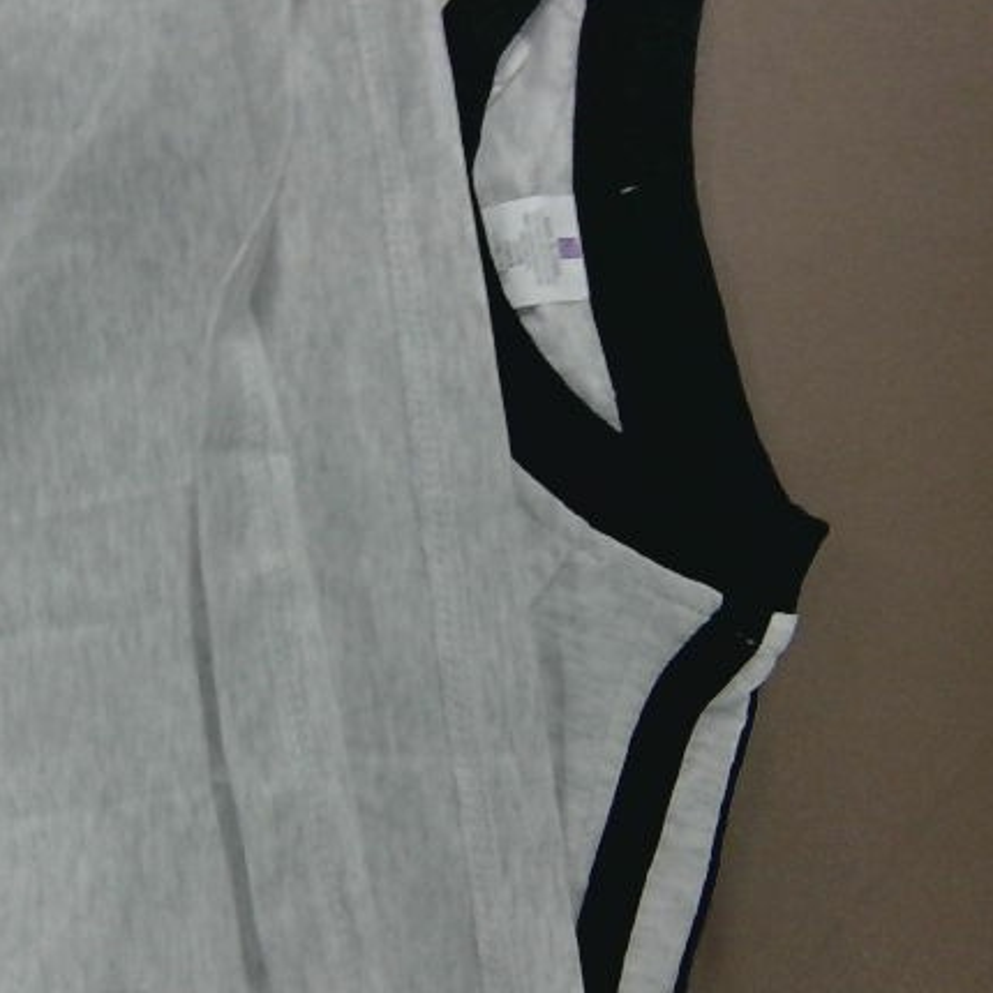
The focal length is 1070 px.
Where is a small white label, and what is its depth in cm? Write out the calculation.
Position in the image: (534, 229)
Edges: (526, 200), (544, 302)
Size in pixels = sqrt((544 - 526)**2 + (302 - 200)**2) = 104 px
Actual size ~ 2.5 cm
Distance = focal length * actual size / size in pixels = 1070 * 2.5 / 104 = 25.7 cm
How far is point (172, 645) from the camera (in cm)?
24.2
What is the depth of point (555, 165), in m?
0.253
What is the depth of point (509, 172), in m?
0.253
